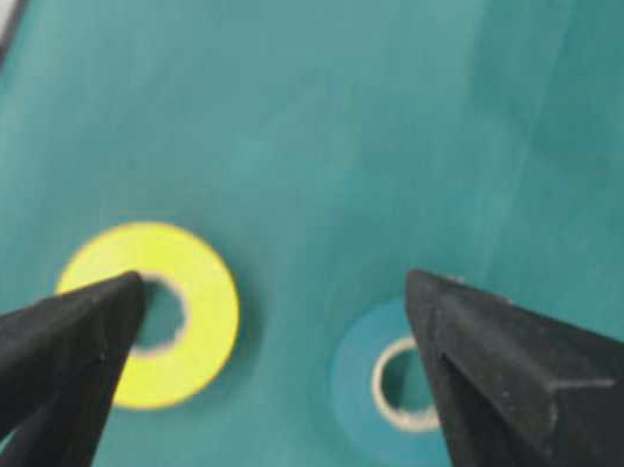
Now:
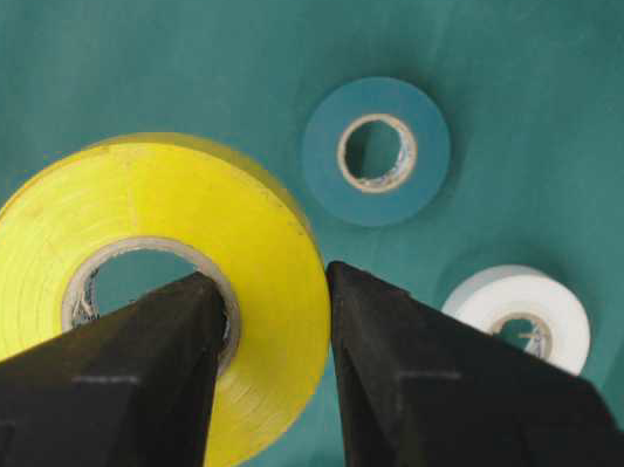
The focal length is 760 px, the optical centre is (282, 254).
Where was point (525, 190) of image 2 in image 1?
hidden
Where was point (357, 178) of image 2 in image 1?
[395, 410]
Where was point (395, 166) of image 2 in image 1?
hidden
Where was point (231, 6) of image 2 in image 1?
[264, 218]
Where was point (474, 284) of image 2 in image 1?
out of view
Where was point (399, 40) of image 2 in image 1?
[444, 263]
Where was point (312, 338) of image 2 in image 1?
moved
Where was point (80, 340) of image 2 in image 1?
on the gripper
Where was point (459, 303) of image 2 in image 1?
out of view
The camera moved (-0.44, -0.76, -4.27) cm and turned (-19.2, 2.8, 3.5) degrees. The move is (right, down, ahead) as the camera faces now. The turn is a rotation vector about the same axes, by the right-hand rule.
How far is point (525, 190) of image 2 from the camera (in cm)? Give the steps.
Match in image 1: hidden, so can't triangulate
Estimated depth ~ 38.1 cm
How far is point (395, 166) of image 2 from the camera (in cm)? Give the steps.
Match in image 1: hidden, so can't triangulate
Estimated depth ~ 36.1 cm
